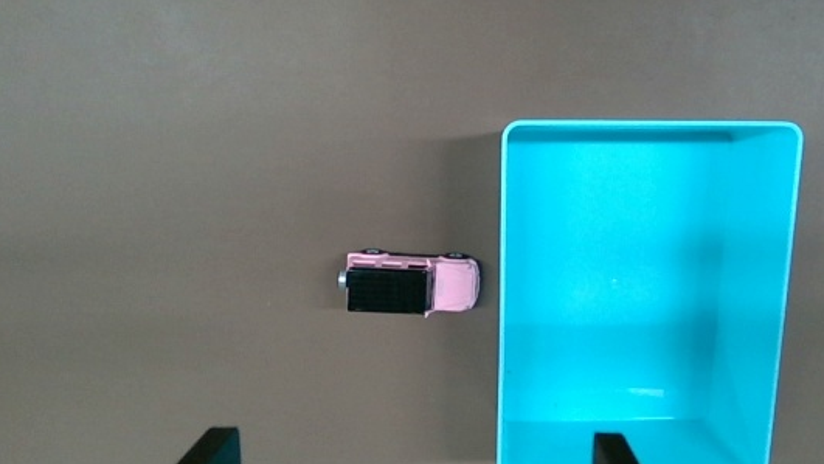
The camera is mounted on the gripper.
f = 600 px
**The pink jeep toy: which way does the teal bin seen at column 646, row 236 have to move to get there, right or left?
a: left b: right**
a: left

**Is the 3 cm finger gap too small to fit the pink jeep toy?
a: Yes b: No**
a: Yes

